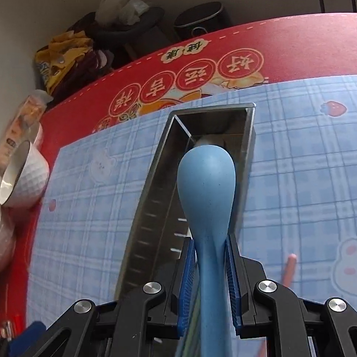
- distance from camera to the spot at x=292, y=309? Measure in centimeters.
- 5.9 cm
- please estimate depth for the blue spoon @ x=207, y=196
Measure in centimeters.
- 12.3 cm
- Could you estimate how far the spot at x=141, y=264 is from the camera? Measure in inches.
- 8.1 in
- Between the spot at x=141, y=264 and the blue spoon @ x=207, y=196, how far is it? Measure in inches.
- 4.8 in
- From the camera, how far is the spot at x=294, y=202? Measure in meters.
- 0.181 m
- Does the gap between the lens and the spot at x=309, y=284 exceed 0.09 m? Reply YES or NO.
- YES
